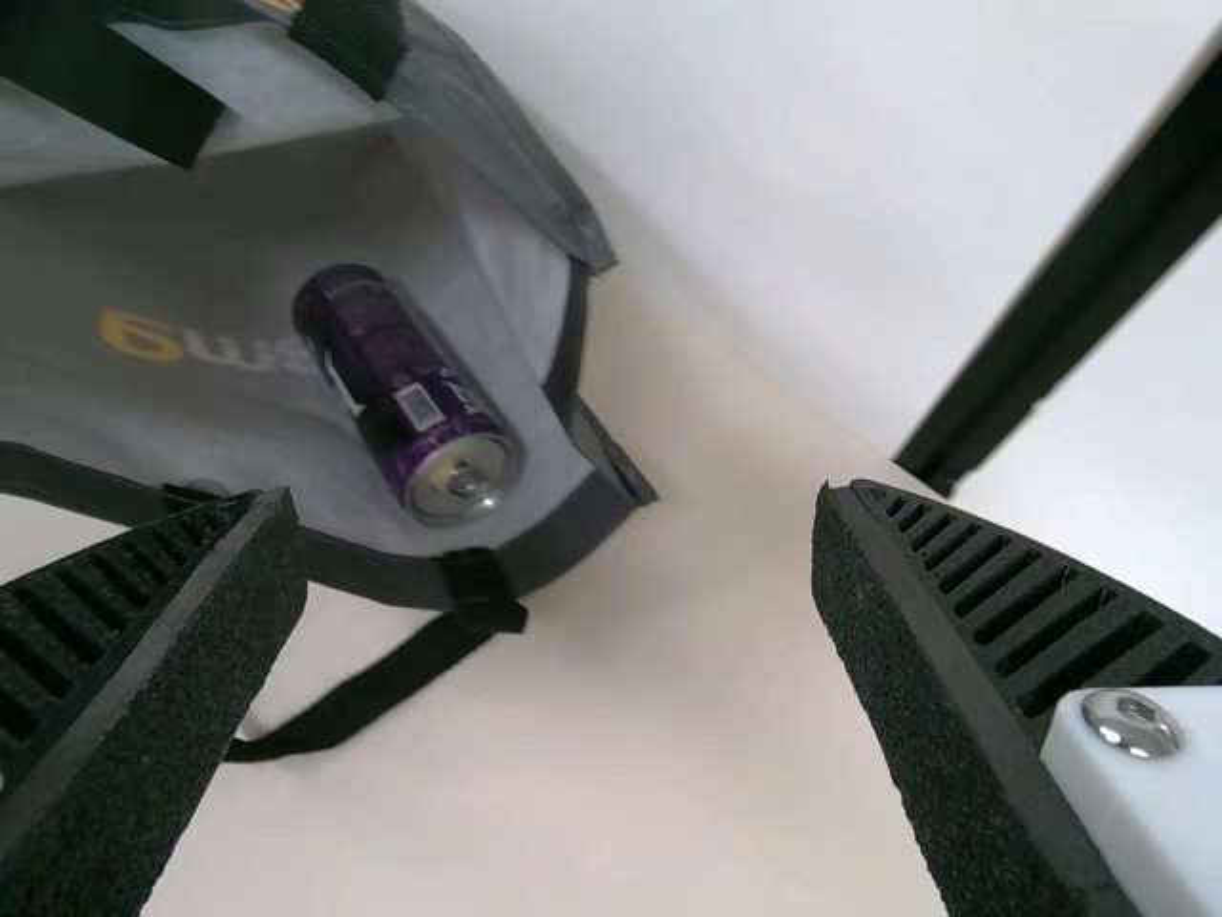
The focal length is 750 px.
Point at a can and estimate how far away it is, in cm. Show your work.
Position in the image: (443, 453)
Edge pixels: (357, 422), (450, 361)
Size in pixels = sqrt((450 - 357)^2 + (422 - 361)^2) = 111 px
Actual size ≈ 5.0 cm
Distance from the camera = focal length * actual size / size in pixels = 750 * 5.0 / 111 = 33.8 cm
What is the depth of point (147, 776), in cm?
7.3
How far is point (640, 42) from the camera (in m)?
0.412
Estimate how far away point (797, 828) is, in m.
0.328
